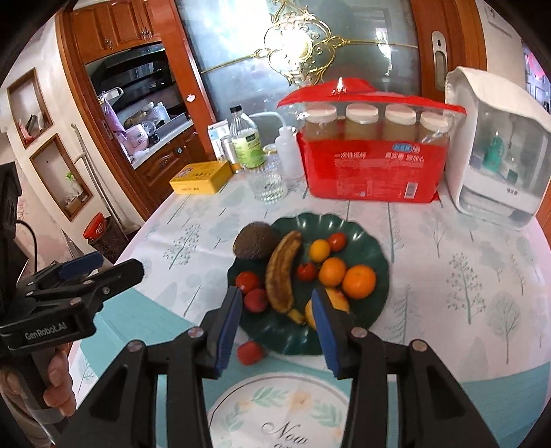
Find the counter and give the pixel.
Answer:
[447, 327]

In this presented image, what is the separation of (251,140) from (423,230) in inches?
17.59

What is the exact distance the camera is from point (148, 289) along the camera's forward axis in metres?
0.370

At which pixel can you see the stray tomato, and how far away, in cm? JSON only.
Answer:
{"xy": [250, 352], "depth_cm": 23.1}

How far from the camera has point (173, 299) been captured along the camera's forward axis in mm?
342

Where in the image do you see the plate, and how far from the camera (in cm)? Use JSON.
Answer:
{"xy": [365, 250], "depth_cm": 30.6}

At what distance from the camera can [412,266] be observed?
283mm

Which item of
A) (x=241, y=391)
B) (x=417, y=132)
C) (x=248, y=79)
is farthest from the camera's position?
(x=248, y=79)

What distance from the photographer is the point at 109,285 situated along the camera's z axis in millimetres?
100

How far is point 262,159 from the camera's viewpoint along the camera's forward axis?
53.8 centimetres

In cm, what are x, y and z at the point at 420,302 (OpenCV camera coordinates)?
(20.8, 9.5, 24.1)

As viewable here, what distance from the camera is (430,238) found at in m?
0.304

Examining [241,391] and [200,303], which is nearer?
[241,391]

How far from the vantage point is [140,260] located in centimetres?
43.9

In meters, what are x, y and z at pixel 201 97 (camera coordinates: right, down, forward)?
(-0.230, -0.432, 0.518)

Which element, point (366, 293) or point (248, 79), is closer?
point (366, 293)

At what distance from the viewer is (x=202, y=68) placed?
45.5 centimetres

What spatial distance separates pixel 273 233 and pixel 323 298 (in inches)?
8.77

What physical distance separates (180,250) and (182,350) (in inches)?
15.88

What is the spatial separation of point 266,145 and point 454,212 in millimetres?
501
